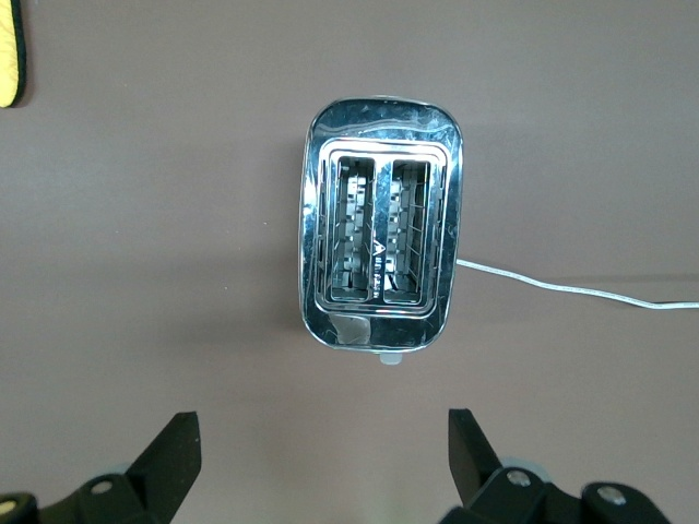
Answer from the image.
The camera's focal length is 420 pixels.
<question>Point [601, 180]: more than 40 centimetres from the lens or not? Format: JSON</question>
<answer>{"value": true}</answer>
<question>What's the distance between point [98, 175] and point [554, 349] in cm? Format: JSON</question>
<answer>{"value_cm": 69.3}</answer>
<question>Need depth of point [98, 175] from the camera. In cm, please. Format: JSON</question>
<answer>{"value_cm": 57.9}</answer>
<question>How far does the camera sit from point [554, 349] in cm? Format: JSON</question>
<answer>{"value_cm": 61.5}</answer>
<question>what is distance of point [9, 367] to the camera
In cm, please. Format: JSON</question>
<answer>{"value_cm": 62.2}</answer>
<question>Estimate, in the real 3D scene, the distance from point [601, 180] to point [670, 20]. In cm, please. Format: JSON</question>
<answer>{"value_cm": 21.4}</answer>
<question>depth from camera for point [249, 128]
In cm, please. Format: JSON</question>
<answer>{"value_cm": 56.9}</answer>
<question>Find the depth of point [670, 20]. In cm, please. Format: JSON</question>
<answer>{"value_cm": 54.3}</answer>
